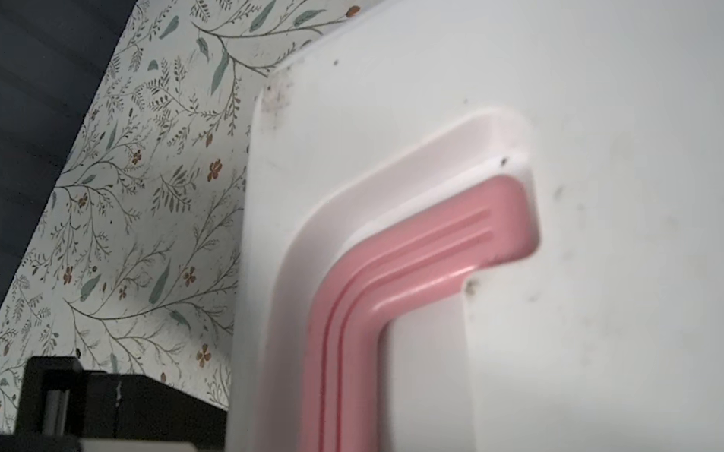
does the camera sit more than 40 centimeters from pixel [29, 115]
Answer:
yep
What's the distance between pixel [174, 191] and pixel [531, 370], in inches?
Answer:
15.0 inches
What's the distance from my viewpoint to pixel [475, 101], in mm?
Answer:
106 millimeters
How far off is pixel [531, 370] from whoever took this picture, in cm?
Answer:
8.2 centimeters
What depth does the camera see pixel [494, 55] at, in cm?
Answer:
10.7 centimeters
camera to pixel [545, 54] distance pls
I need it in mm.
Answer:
101 millimeters
